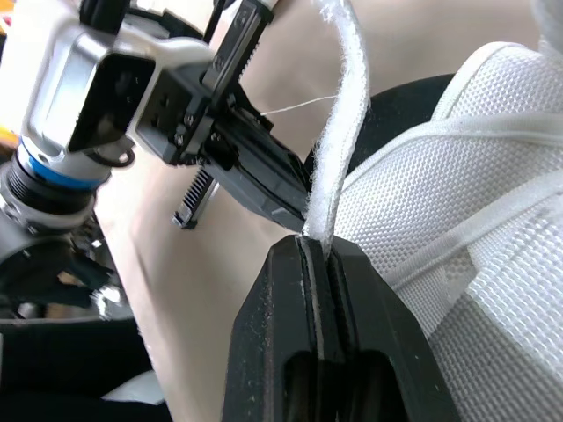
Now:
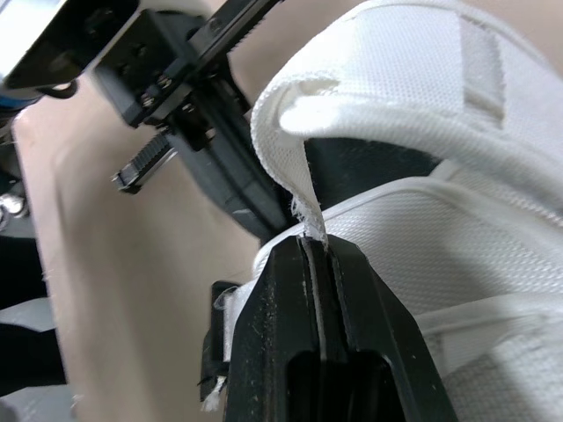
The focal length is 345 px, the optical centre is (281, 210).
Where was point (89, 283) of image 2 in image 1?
[176, 324]
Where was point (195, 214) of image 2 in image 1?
[252, 237]
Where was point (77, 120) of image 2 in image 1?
[143, 191]
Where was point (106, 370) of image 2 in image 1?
[203, 398]
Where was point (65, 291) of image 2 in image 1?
[158, 337]
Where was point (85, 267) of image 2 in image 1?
[171, 312]
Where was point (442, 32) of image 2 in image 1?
out of view
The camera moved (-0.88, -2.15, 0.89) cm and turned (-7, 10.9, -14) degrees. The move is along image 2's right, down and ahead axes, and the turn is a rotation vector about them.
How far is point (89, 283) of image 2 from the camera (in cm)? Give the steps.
Same point in image 1: (176, 324)
Lens distortion: small
Without the rotation = (176, 324) rotated by (7, -10.9, 14) degrees = (82, 249)
Parallax in y = 249 - 283 = -34 px
Pixels from centre = 249 - 210 = 39 px
Depth = (focal length × move down - pixels from centre × move ahead) / parallax = (345 × (-2.15) - 39 × 0.89) / (-34) = (-741.75 - 34.71) / (-34) = -776.46 / (-34) = 22.8 cm
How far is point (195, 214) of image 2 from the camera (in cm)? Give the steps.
Same point in image 1: (252, 237)
Lens distortion: small
Without the rotation = (252, 237) rotated by (7, -10.9, 14) degrees = (184, 179)
Parallax in y = 179 - 214 = -35 px
Pixels from centre = 179 - 210 = -31 px
Depth = (focal length × move down - pixels from centre × move ahead) / parallax = (345 × (-2.15) - (-31) × 0.89) / (-35) = (-741.75 - (-27.59)) / (-35) = -714.16 / (-35) = 20.4 cm
